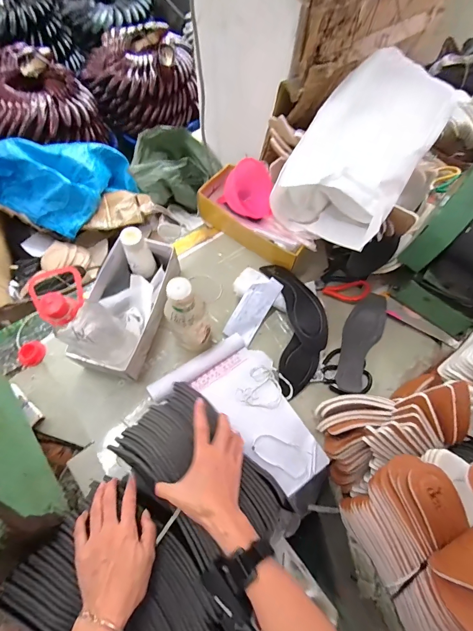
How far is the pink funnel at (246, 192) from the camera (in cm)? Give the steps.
Edge pixels: (248, 157), (248, 219)
Actual size ≈ 14.6 cm
Size in the image = 219 - 157 = 62 px
Focal length ≈ 330 px
Distance = focal length * actual size / size in the image = 330 * 14.6 / 62 = 77.7 cm
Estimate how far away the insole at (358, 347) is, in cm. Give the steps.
Edge pixels: (374, 293), (341, 392)
Actual size ≈ 22.4 cm
Size in the image = sqrt((374 - 341)^2 + (392 - 293)^2) = 104 px
Distance = focal length * actual size / size in the image = 330 * 22.4 / 104 = 71.1 cm
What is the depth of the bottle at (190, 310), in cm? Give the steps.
Edge pixels: (170, 280), (203, 350)
Actual size ≈ 14.3 cm
Size in the image = sqrt((203 - 170)^2 + (350 - 280)^2) = 77 px
Distance = focal length * actual size / size in the image = 330 * 14.3 / 77 = 61.3 cm
